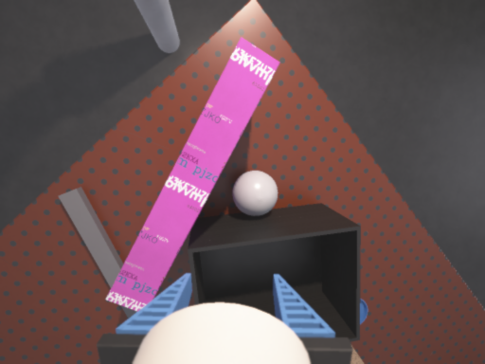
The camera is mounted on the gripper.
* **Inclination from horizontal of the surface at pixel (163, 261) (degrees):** 0
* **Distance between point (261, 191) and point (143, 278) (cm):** 15
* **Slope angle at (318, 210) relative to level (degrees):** 90
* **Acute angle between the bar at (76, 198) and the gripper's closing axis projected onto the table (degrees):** 69
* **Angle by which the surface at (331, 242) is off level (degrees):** 90
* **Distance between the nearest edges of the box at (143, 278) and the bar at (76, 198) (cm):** 3
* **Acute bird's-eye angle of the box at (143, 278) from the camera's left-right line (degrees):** 61
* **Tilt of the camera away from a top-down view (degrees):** 13
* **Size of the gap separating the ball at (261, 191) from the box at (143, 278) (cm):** 3
